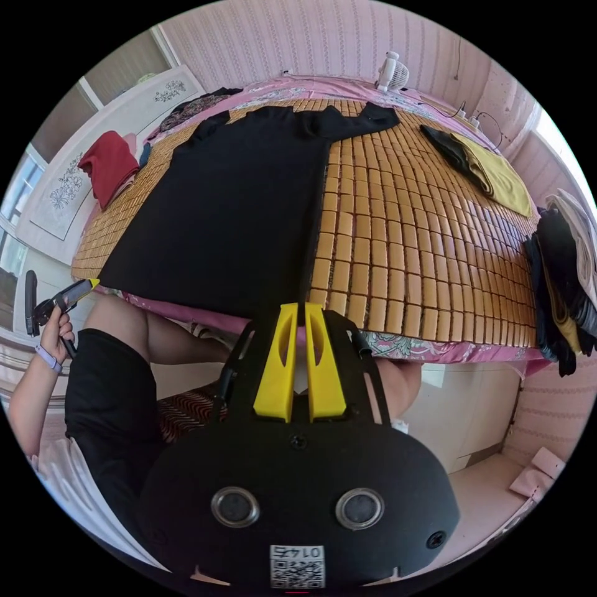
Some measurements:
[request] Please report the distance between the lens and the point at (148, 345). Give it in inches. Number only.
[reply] 15.0
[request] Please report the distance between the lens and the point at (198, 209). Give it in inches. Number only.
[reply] 12.1
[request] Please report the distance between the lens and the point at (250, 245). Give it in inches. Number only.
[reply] 10.6
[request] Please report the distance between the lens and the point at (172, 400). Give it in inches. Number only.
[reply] 14.3
